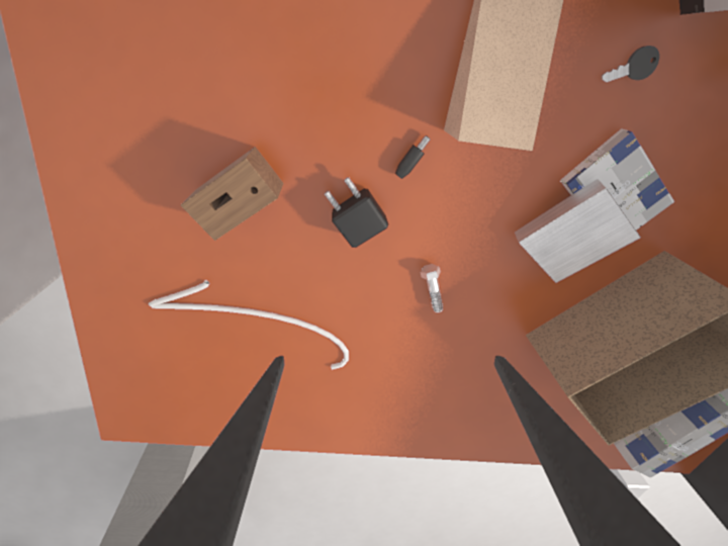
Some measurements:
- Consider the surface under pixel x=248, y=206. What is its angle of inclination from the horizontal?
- about 0 degrees
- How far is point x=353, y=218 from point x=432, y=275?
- about 9.4 cm
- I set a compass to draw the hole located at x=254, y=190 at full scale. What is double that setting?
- about 0.6 cm
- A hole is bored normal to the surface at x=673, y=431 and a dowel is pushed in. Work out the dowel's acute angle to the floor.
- about 0 degrees
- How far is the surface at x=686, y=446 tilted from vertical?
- about 90 degrees
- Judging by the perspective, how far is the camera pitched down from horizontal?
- about 59 degrees
